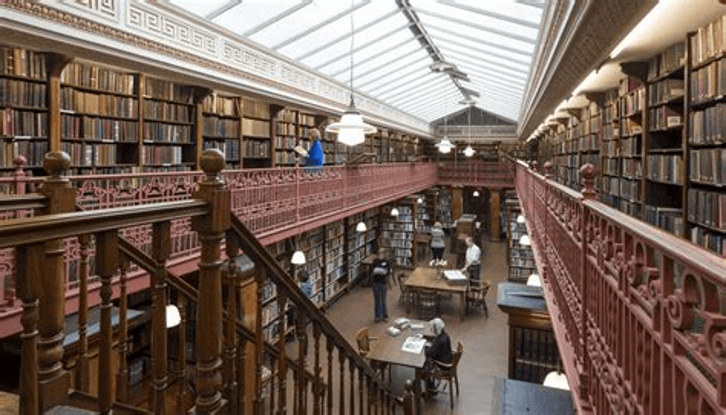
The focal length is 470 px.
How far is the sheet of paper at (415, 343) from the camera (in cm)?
693.8
